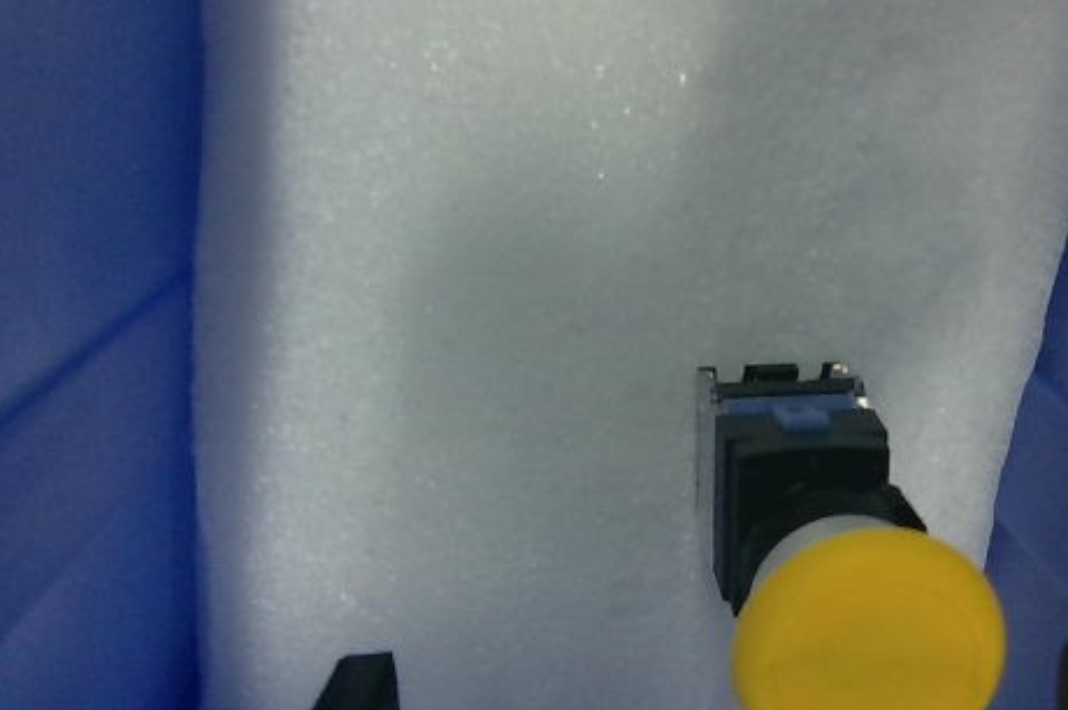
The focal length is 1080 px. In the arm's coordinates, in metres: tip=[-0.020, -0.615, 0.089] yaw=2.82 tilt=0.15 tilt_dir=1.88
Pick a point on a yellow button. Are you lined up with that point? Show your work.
Yellow button: pixel (869, 646)
Where the gripper would land: (719, 675)
Gap right in the picture ≈ 0.019 m
Gap up in the picture ≈ 0.013 m
Picture right, in the arm's axes = (cos(yaw), sin(yaw)) = (cos(2.82), sin(2.82)) = (-0.949, 0.316)
Picture up, in the arm's axes = (-sin(yaw), cos(yaw)) = (-0.316, -0.949)
Move = gap right × picture right + gap up × picture up = 0.019 × (-0.949, 0.316) + 0.013 × (-0.316, -0.949) = (-0.022, -0.006) m
New position = tip + move = (-0.020, -0.615) + (-0.022, -0.006) = (-0.042, -0.621) m
Distance to move = √((-0.022)² + (-0.006)²) = 0.023 m
Lined up (within 0.02 m)? 0.023 ≥ 0.02, so no
